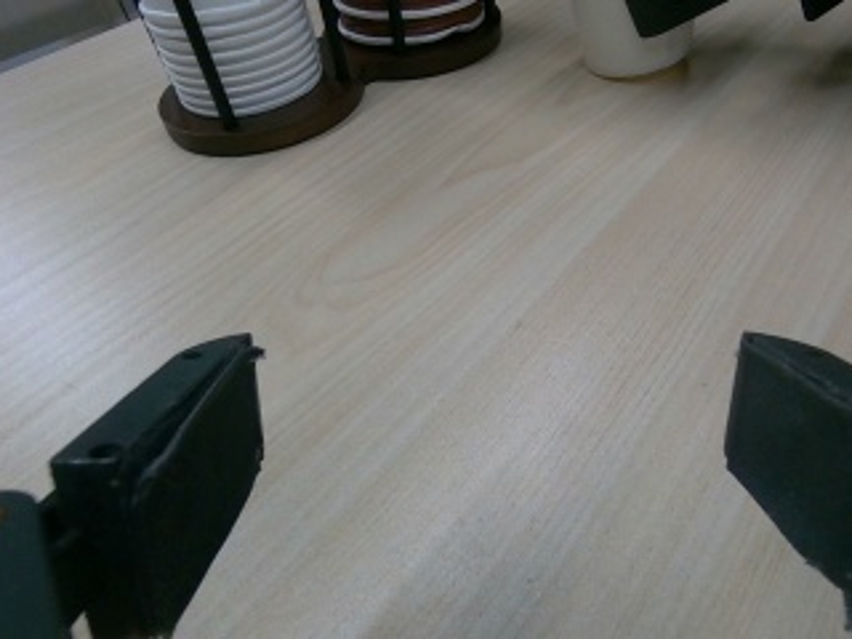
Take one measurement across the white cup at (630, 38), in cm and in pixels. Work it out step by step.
Actual size ≈ 5.2 cm
Opposite edges: (581, 38), (690, 38)
Size in the image = 690 - 581 = 109 px
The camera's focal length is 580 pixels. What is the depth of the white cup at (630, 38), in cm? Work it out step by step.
Distance = focal length · actual size / size in the image = 580 · 5.2 / 109 = 27.7 cm
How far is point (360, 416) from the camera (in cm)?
17.0
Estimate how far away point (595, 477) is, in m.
0.152
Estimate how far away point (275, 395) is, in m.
0.178
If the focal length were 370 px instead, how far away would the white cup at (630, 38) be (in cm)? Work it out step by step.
Distance = focal length · actual size / size in the image = 370 · 5.2 / 109 = 17.7 cm
